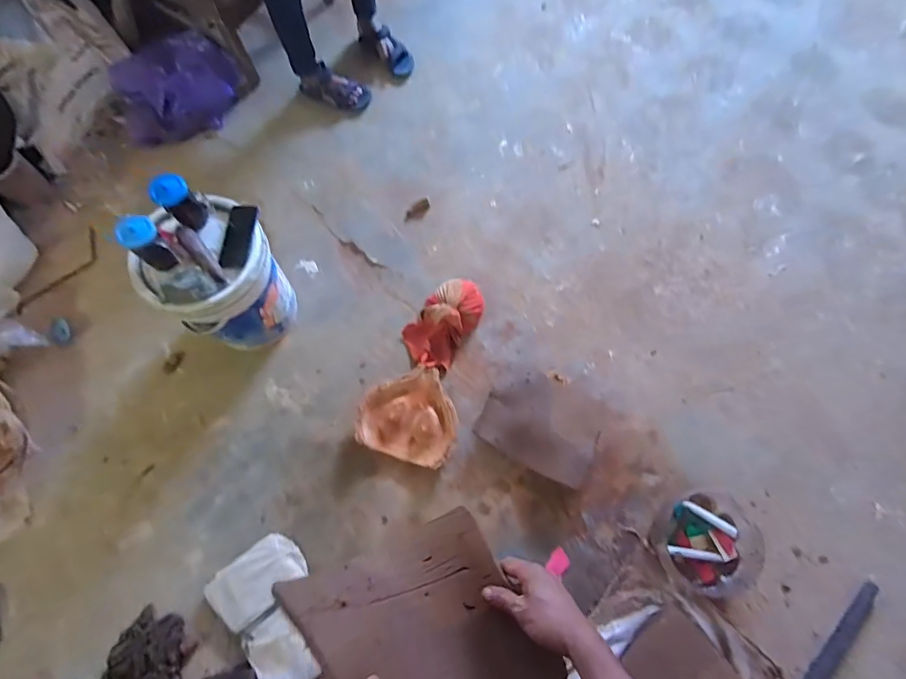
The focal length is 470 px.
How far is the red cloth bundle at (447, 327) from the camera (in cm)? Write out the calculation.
Edge pixels: (470, 280), (412, 367)
Actual size ≈ 30.6 cm
Apparent size = √((470 − 412)² + (367 − 280)²) = 105 px
Distance from the camera = focal length × actual size / apparent size = 470 × 30.6 / 105 = 137.0 cm
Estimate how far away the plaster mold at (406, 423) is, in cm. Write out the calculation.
Edge pixels: (355, 421), (458, 421)
Actual size ≈ 28.6 cm
Apparent size = 458 − 355 = 103 px
Distance from the camera = focal length × actual size / apparent size = 470 × 28.6 / 103 = 130.5 cm
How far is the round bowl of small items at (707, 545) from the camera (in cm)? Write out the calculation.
Edge pixels: (652, 542), (764, 542)
Actual size ≈ 28.5 cm
Apparent size = 764 − 652 = 112 px
Distance from the camera = focal length × actual size / apparent size = 470 × 28.5 / 112 = 119.6 cm
